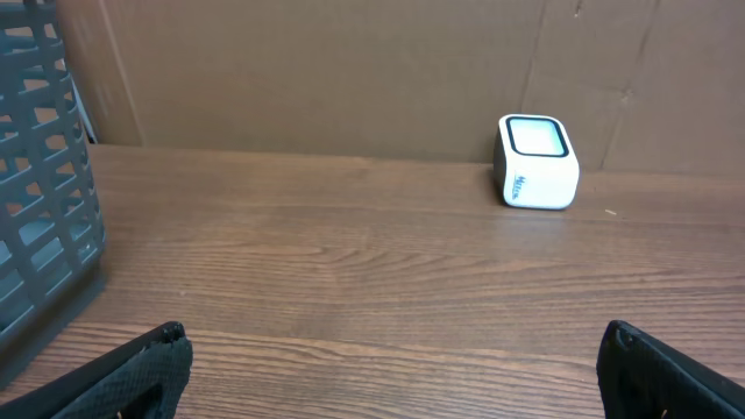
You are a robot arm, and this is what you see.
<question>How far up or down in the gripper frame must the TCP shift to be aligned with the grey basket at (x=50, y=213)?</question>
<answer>down by 0.05 metres</answer>
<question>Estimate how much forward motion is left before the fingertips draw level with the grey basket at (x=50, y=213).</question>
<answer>0.17 metres</answer>
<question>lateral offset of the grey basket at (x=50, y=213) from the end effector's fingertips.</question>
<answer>left by 0.23 metres</answer>
